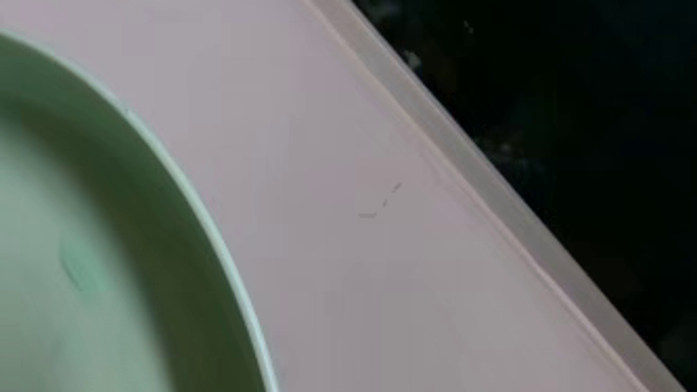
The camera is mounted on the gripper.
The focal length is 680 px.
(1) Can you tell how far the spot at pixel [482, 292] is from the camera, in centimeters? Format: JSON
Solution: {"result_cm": 51.7}
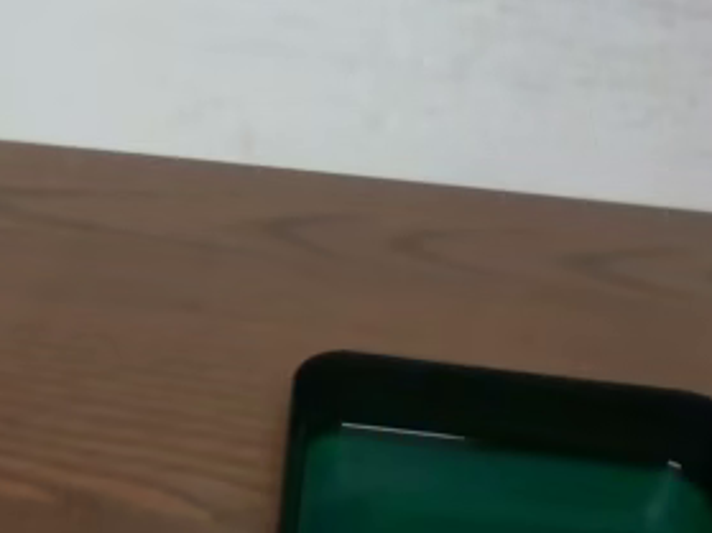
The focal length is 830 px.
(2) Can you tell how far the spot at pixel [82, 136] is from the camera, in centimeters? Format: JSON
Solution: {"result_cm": 60.6}
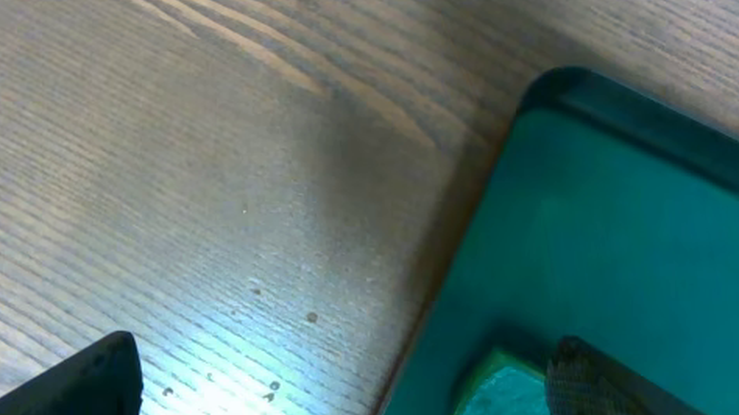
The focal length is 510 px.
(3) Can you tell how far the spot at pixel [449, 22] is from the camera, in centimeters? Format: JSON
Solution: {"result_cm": 26.6}
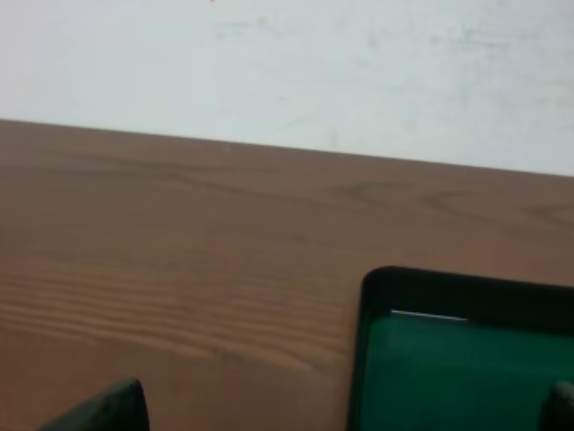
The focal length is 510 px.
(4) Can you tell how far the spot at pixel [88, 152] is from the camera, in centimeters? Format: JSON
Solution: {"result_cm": 60.9}
